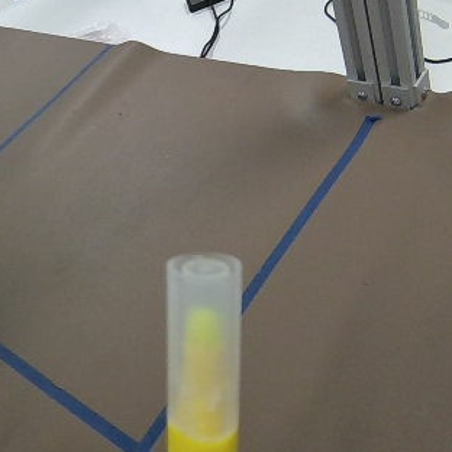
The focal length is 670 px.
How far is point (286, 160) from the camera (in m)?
0.616
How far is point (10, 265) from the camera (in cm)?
64.3
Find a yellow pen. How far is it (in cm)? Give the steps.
Position in the image: (204, 283)
Edges: (168, 373), (238, 373)
Span in pixels = 238 - 168 = 70 px
Actual span ≈ 1.5 cm
Distance = focal length * actual span / span in pixels = 670 * 1.5 / 70 = 14.4 cm
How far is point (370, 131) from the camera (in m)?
0.603
